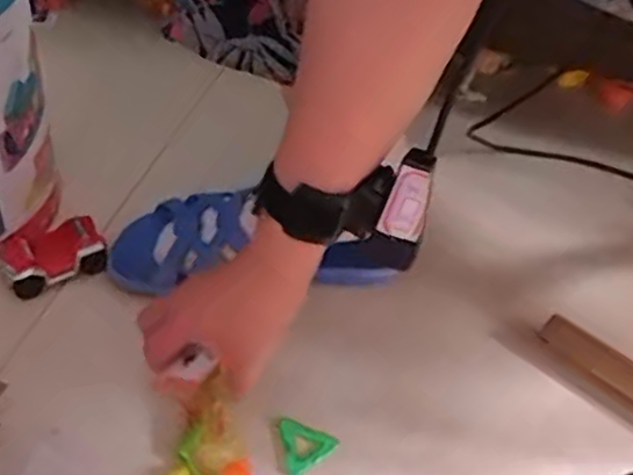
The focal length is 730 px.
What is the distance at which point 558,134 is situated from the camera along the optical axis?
2.606ft

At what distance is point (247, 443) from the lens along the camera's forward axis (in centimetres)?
54.1

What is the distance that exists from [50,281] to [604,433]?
44.5cm

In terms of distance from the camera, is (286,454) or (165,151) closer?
(286,454)

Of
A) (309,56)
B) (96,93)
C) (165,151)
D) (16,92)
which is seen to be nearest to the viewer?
(309,56)

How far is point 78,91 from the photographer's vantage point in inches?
33.38

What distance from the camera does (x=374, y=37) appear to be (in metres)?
0.373

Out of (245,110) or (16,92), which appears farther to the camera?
(245,110)

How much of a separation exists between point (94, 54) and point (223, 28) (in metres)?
0.461

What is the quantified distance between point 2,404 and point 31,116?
9.31 inches

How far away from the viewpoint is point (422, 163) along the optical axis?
0.440 meters

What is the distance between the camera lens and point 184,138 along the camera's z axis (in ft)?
2.527

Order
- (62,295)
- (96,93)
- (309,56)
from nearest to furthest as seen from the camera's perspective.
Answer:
(309,56) < (62,295) < (96,93)

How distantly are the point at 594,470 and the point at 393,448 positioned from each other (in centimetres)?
13.8

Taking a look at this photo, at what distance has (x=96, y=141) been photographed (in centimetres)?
84.7

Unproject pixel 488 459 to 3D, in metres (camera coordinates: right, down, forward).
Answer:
(0.121, 0.163, 0.583)

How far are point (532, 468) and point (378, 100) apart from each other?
326 millimetres

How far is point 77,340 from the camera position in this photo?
0.570 m

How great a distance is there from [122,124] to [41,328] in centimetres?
35.9

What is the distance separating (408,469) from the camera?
1.850 ft

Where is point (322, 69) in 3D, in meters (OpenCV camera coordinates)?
(0.001, -0.087, 0.380)

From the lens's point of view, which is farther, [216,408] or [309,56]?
[216,408]

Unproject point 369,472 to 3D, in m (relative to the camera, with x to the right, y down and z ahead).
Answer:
(0.034, 0.169, 0.554)
